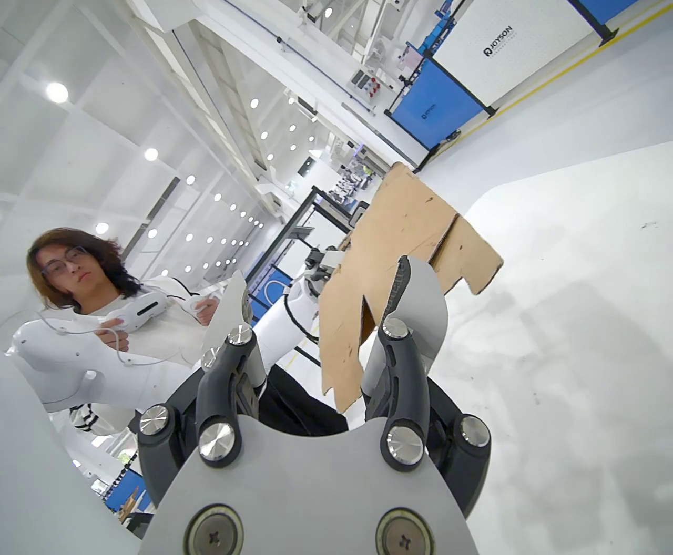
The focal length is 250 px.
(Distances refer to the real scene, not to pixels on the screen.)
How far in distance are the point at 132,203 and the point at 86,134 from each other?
3.953 ft

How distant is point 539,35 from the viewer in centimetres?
201.2

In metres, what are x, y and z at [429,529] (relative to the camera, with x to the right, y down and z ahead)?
(0.022, 0.051, 0.045)

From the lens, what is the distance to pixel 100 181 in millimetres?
3270

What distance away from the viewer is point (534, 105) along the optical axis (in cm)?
209.7

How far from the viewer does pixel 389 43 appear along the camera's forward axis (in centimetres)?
394.8

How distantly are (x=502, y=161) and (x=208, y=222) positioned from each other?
5545 mm

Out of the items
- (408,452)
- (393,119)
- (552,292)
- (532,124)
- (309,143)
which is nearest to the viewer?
(408,452)

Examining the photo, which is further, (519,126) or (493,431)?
(519,126)

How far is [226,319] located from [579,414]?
0.973 ft

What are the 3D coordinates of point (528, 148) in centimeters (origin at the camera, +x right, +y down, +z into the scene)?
(159.5, -92.6, 178.6)

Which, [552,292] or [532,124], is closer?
[552,292]

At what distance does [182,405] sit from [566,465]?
28.8 cm

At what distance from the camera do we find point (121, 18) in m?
2.52

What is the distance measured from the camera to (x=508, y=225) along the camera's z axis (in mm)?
435

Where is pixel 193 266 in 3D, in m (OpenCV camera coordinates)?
(-2.932, -0.071, 5.815)

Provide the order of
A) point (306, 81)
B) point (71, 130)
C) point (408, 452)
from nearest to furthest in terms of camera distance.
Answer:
1. point (408, 452)
2. point (71, 130)
3. point (306, 81)

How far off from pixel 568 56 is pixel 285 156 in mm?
4825

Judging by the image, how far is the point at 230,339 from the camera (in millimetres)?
86

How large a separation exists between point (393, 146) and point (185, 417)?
15.323ft

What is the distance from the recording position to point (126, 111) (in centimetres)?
310.4

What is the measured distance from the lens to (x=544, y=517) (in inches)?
6.57

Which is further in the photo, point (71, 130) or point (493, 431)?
point (71, 130)
